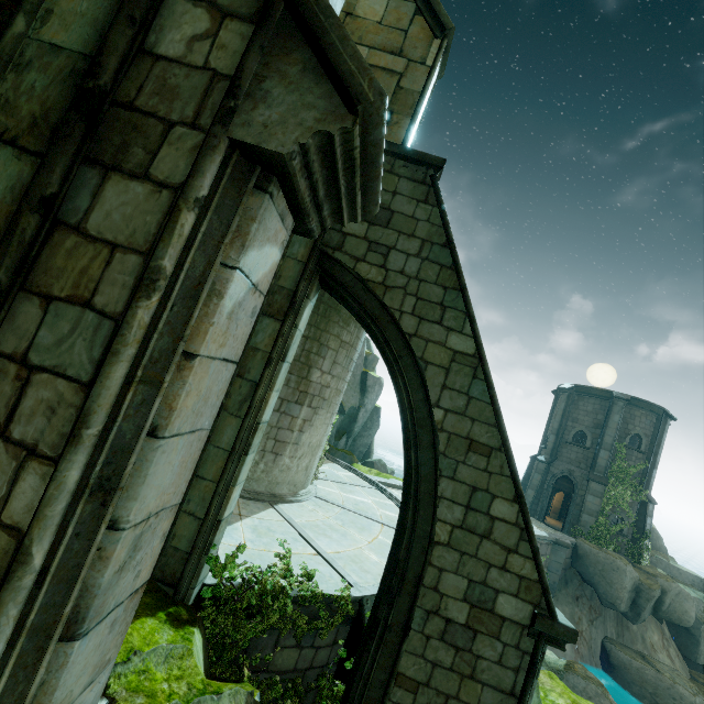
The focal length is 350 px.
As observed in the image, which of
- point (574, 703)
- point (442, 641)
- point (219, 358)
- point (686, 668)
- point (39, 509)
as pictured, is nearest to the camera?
point (39, 509)

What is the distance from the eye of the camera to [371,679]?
4828mm

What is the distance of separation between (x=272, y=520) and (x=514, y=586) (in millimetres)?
5913

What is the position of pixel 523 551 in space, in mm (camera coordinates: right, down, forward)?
(2386, 2785, 4910)

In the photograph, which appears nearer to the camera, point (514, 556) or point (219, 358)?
point (219, 358)

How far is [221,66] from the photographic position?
1551mm

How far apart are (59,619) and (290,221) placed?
212cm

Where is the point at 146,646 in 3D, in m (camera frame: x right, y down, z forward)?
(-2.34, 3.36, 4.02)

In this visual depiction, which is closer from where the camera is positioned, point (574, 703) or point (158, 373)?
point (158, 373)

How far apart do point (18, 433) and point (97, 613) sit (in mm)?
841

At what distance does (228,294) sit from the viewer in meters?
1.64

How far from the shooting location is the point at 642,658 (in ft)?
57.9

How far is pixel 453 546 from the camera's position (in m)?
4.95

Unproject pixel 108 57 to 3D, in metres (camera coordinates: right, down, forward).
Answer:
(-1.03, -1.24, 1.49)

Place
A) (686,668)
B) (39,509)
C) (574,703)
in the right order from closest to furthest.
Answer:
(39,509)
(574,703)
(686,668)

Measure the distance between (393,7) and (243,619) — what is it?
10426 mm

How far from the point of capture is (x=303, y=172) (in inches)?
65.6

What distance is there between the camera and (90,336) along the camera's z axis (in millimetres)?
1416

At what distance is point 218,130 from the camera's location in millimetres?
1479

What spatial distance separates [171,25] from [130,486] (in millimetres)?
2059

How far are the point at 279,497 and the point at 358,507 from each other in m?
3.38

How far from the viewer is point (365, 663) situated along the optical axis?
4.95 metres
